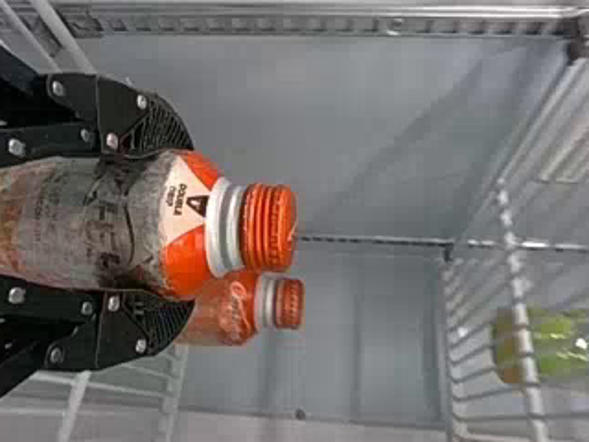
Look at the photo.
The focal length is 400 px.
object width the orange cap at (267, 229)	2.3 centimeters
